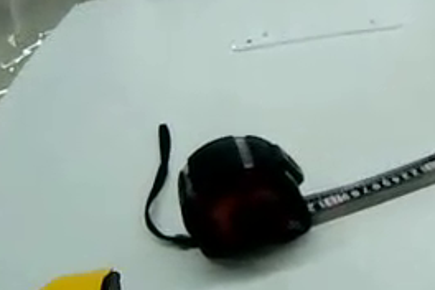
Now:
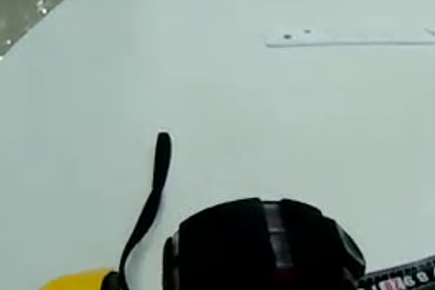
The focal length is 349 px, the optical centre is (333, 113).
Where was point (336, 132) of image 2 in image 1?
[293, 107]
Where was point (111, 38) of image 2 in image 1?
[102, 60]
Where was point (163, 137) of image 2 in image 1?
[163, 127]
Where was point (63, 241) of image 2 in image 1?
[96, 211]
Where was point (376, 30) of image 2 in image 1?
[324, 25]
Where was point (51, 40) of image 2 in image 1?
[49, 68]
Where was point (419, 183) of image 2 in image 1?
[356, 136]
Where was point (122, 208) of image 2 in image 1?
[139, 180]
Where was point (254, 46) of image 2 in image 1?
[224, 52]
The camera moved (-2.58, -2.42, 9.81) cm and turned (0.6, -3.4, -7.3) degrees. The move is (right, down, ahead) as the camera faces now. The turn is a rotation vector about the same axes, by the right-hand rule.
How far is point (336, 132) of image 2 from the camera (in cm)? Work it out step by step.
Match in image 1: (293, 107)
Lens distortion: small
Without the rotation = (293, 107) rotated by (-0.6, 3.4, 7.3) degrees = (315, 107)
Parallax in y = 107 - 132 = -25 px
Pixels from centre = 107 - 113 = -6 px
Depth = (focal length * move down - pixels from centre * move ahead) / parallax = (349 * (-2.42) - (-6) * 9.81) / (-25) = (-844.58 - (-58.86)) / (-25) = -785.72 / (-25) = 31.4 cm
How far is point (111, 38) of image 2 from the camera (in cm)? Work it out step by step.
Match in image 1: (102, 60)
Lens distortion: too large to triangulate
Estimated depth ≈ 44.8 cm
